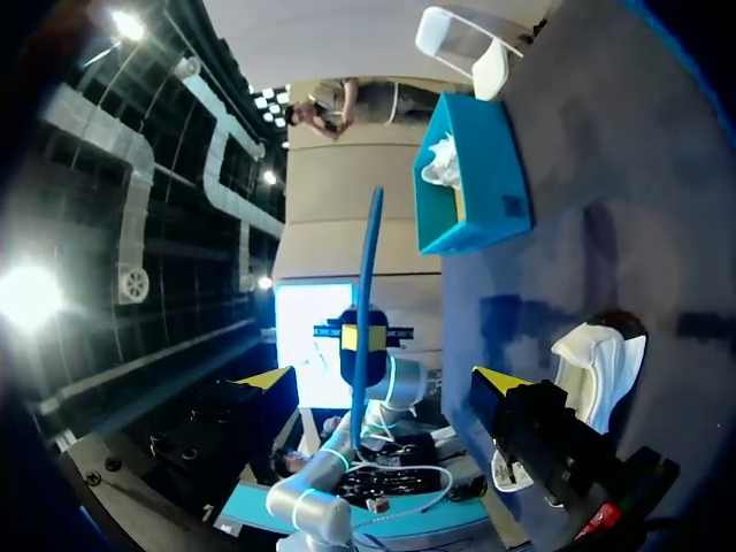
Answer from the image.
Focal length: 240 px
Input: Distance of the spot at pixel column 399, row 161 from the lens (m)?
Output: The distance from the camera to the spot at pixel column 399, row 161 is 2.25 metres.
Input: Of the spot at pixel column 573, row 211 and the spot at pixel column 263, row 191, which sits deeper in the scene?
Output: Of the spot at pixel column 573, row 211 and the spot at pixel column 263, row 191, the camera is farther from the spot at pixel column 263, row 191.
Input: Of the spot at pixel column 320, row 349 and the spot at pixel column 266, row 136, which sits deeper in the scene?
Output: Between the spot at pixel column 320, row 349 and the spot at pixel column 266, row 136, the object deeper in the scene is the spot at pixel column 266, row 136.
